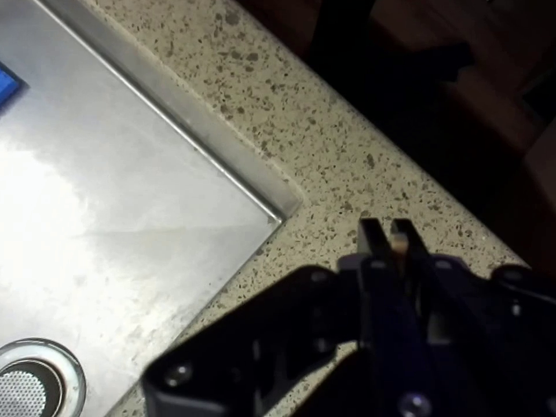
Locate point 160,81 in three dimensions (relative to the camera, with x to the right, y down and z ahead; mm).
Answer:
(-105, -114, 392)

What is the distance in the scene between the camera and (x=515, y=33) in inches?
51.90

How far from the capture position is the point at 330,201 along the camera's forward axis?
1.127 feet

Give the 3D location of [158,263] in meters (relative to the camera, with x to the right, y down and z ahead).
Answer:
(-0.131, 0.061, 0.482)

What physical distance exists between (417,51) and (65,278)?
114.3 cm

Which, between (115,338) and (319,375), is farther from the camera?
(115,338)

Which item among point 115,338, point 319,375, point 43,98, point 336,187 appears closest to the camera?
point 319,375

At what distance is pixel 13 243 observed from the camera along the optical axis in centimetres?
47.9

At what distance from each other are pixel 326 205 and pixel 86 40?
356 mm

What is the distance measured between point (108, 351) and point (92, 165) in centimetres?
20.3

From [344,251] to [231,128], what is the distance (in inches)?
5.33

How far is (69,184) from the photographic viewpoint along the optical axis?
0.490 m

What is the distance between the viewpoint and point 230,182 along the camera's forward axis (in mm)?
497

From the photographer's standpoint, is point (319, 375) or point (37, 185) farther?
point (37, 185)

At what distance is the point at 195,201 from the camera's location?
1.619 feet

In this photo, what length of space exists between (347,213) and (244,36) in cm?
17.2

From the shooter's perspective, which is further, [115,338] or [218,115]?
[115,338]

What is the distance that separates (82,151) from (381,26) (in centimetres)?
108.3

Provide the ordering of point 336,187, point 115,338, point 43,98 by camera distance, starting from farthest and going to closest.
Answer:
1. point 43,98
2. point 115,338
3. point 336,187

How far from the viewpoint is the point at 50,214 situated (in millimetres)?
485

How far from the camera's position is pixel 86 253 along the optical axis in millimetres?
481

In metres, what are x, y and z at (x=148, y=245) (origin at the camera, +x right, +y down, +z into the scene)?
(-0.143, 0.041, 0.485)

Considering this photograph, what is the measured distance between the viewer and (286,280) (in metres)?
0.119
